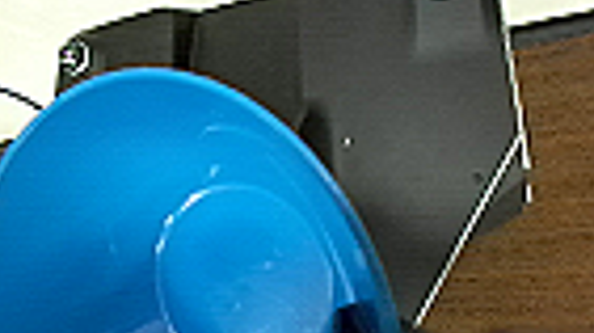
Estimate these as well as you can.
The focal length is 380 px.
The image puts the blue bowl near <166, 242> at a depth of 7.6 inches.
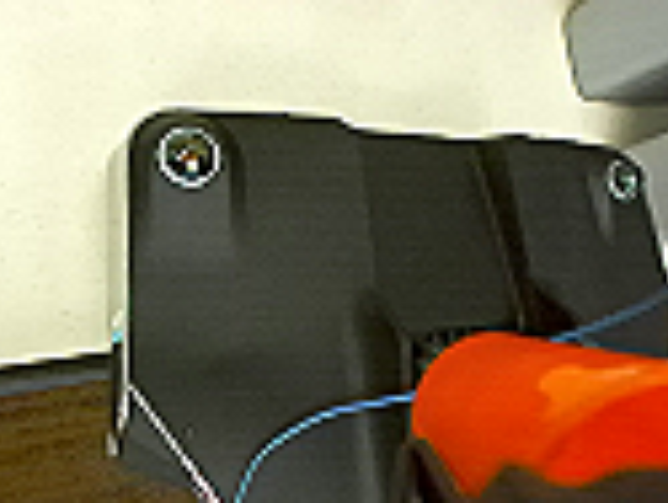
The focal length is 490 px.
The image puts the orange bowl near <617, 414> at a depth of 5.4 inches.
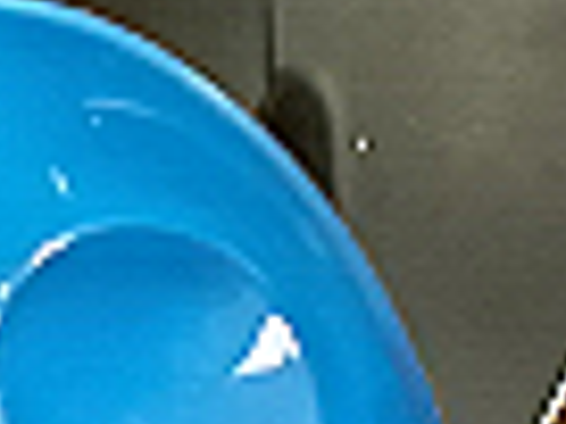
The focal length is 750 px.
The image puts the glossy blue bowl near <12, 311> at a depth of 7.5 inches.
